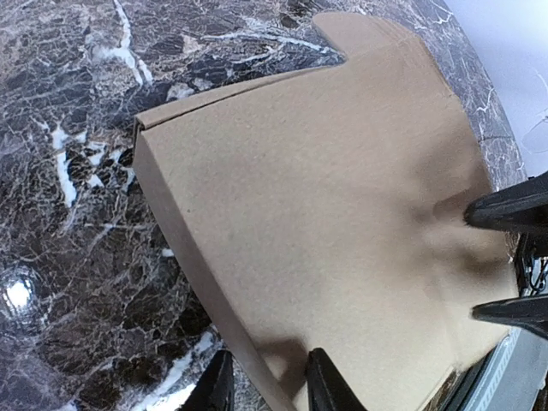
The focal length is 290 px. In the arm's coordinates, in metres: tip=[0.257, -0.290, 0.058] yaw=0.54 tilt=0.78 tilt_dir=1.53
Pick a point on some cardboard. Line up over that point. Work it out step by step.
Cardboard: pixel (309, 193)
Going straight down, the gripper lands at: (273, 362)
Offset right in the picture ~ 0.013 m
Offset up in the picture ~ 0.060 m
Picture right, in the arm's axes = (cos(yaw), sin(yaw)) = (cos(0.54), sin(0.54)) = (0.858, 0.514)
Picture up, in the arm's axes = (-sin(yaw), cos(yaw)) = (-0.514, 0.858)
Move = offset right * picture right + offset up * picture up = 0.013 * (0.858, 0.514) + 0.060 * (-0.514, 0.858) = (-0.020, 0.058) m
Goal = tip + move = (0.257, -0.290) + (-0.020, 0.058) = (0.237, -0.232) m
Length of the move = sqrt((-0.020)**2 + 0.058**2) = 0.061 m
Already lined up (within 0.02 m)? 0.061 >= 0.02, so no
